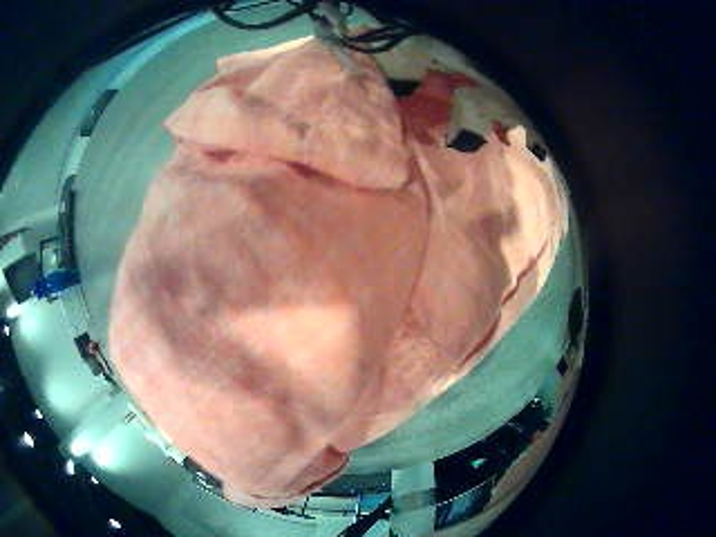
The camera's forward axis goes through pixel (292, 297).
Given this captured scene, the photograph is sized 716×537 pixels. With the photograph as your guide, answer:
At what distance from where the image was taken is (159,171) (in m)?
0.100
